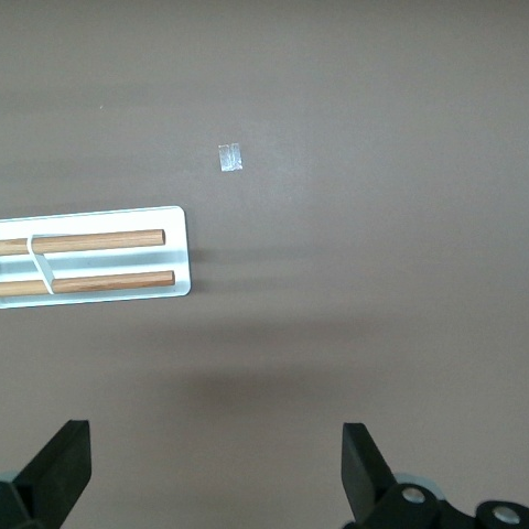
Compared with the jaws, is the smooth white tray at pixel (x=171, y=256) on the left or the right?
left
What distance separates the smooth white tray from the camera in centimeters? Roughly is fine. Number only.
50
